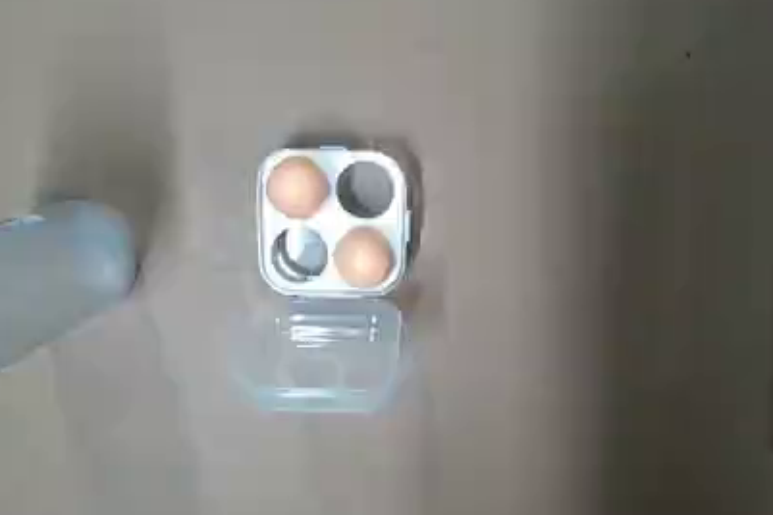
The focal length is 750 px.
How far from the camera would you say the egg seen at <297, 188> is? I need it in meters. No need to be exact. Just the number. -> 0.50
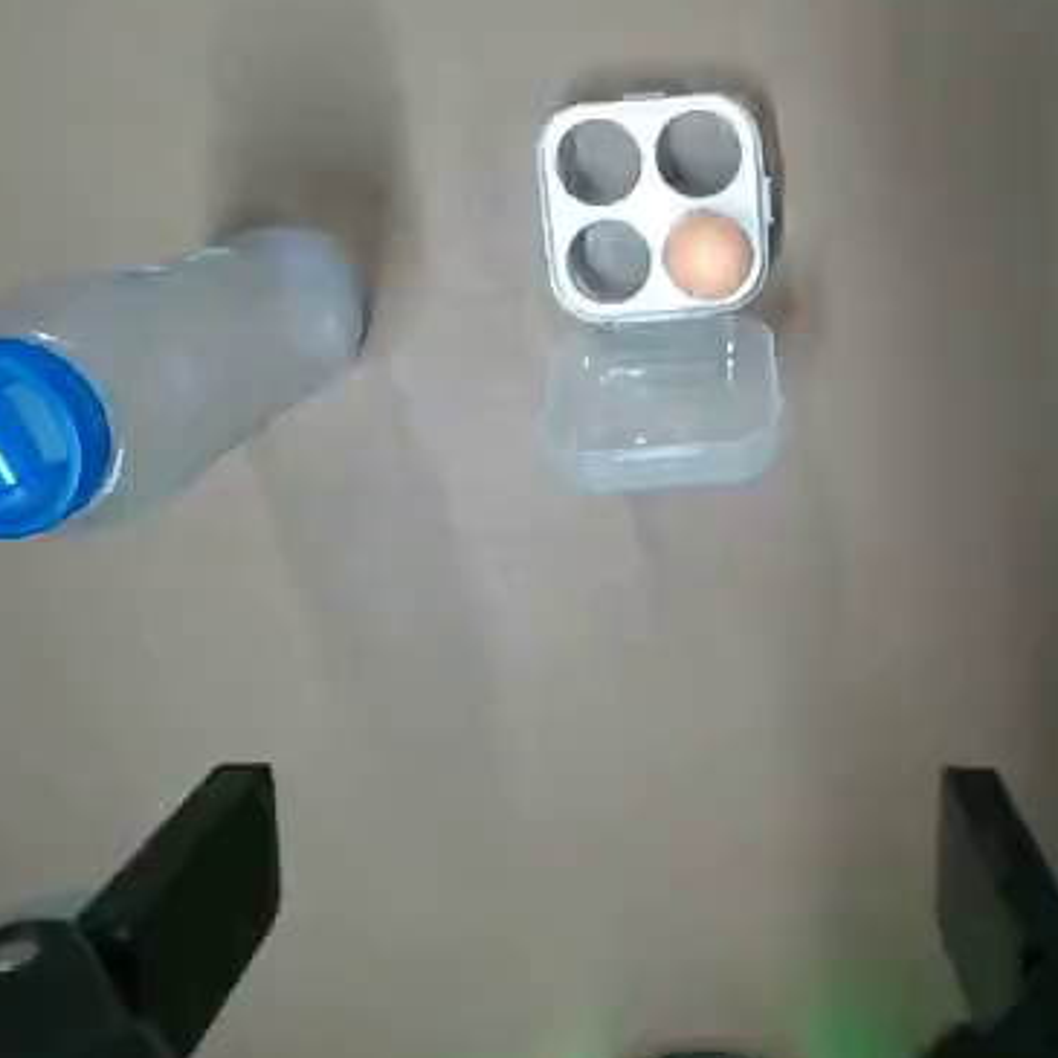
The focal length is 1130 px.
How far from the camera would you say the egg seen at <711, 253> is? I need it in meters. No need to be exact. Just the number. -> 0.51
